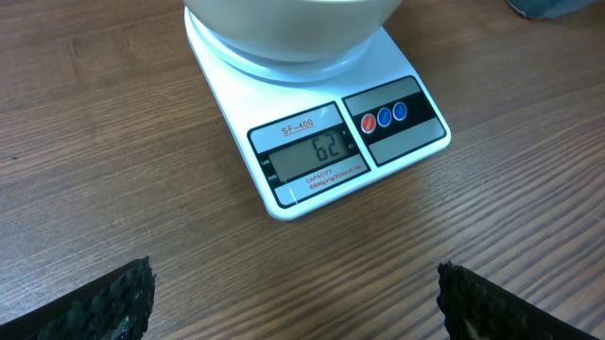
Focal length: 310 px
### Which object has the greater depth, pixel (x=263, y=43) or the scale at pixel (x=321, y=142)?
The scale at pixel (x=321, y=142) is the more distant one.

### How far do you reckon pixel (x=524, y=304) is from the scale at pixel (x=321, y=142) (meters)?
That's roughly 0.151 m.

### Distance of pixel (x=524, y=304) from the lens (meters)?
0.068 m or so.

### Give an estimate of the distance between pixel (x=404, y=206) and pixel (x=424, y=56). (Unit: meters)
I'd say 0.153 m.

